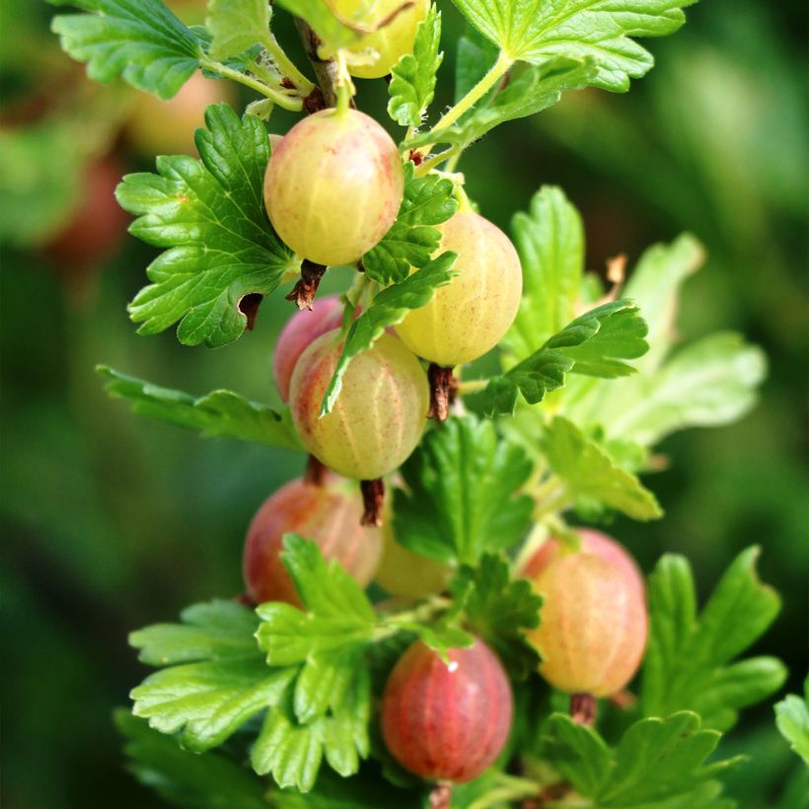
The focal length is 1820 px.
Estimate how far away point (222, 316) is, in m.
0.219
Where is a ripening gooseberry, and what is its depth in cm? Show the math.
Pixel: (333, 186)
Edges: (314, 261), (353, 110)
Apparent size = sqrt((353 - 314)^2 + (261 - 110)^2) = 156 px
Real size ≈ 1.8 cm
Depth = focal length * real size / apparent size = 1820 * 1.8 / 156 = 21.0 cm
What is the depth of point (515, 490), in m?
0.251
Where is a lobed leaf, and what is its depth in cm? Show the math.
Pixel: (207, 232)
Edges: (189, 344), (225, 104)
Apparent size = sqrt((225 - 189)^2 + (344 - 104)^2) = 243 px
Real size ≈ 2.9 cm
Depth = focal length * real size / apparent size = 1820 * 2.9 / 243 = 21.7 cm
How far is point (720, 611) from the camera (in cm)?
25.8
